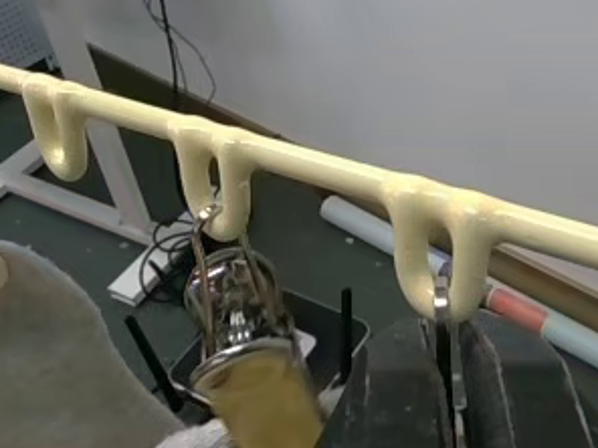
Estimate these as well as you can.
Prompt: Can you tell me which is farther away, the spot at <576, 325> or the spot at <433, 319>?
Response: the spot at <576, 325>

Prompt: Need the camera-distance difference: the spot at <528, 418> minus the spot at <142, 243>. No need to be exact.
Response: -133 centimetres

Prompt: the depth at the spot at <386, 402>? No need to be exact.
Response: 7 centimetres

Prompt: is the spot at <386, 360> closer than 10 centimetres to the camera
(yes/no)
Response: yes

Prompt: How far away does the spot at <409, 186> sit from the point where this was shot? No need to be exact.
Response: 11 centimetres

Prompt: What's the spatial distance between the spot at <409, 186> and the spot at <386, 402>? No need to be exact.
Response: 4 centimetres

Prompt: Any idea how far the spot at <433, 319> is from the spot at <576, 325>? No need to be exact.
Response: 122 centimetres

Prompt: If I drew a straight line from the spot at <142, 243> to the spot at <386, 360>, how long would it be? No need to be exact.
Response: 135 centimetres

